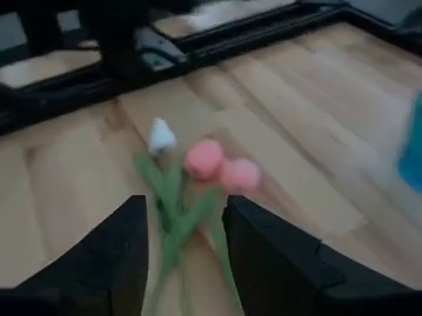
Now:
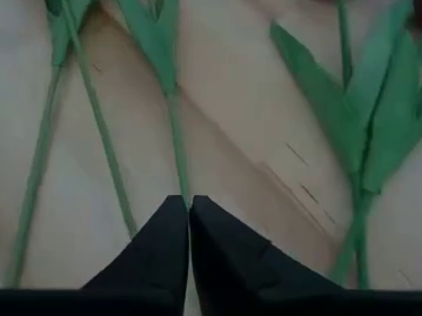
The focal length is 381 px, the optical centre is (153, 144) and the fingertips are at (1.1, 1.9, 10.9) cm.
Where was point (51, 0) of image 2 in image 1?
[165, 219]
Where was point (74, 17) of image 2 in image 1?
[180, 234]
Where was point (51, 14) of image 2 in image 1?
[163, 231]
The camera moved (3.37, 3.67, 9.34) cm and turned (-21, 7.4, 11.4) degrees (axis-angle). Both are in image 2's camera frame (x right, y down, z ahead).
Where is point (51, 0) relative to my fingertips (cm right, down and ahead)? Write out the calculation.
Same point in image 1: (165, 219)
Lens distortion: small
Without the rotation = (165, 219) rotated by (21, -7.4, -11.4) degrees = (116, 80)
Disparity in y = 80 - 0 = 80 px
Pixels from centre = 80 - 144 = -64 px
Depth = (focal length * move down - pixels from centre * move ahead) / disparity = (381 * 3.67 - (-64) * 9.34) / 80 = (1398.27 - (-597.76)) / 80 = 1996.03 / 80 = 25.0 cm
Right of the camera = (x - centre x) * depth / focal length = (51 - 153) * 25.0 / 381 = -6.7 cm
Down from the camera = (y - centre y) * depth / focal length = (0 - 144) * 25.0 / 381 = -9.4 cm
Offset = (right, down, depth) - fingertips = (-6.7, -9.4, 25.0) - (1.1, 1.9, 10.9) = (-7.8, -11.3, 14.1) cm
Is that point where the fingertips would close? no
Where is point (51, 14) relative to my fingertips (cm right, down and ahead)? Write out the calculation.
Same point in image 1: (163, 231)
Lens distortion: small
Without the rotation = (163, 231) rotated by (21, -7.4, -11.4) degrees = (117, 92)
Disparity in y = 92 - 14 = 78 px
Pixels from centre = 92 - 144 = -52 px
Depth = (focal length * move down - pixels from centre * move ahead) / disparity = (381 * 3.67 - (-52) * 9.34) / 78 = (1398.27 - (-485.68)) / 78 = 1883.95 / 78 = 24.2 cm
Right of the camera = (x - centre x) * depth / focal length = (51 - 153) * 24.2 / 381 = -6.5 cm
Down from the camera = (y - centre y) * depth / focal length = (14 - 144) * 24.2 / 381 = -8.3 cm
Offset = (right, down, depth) - fingertips = (-6.5, -8.3, 24.2) - (1.1, 1.9, 10.9) = (-7.6, -10.2, 13.3) cm
Is that point where the fingertips would close? no
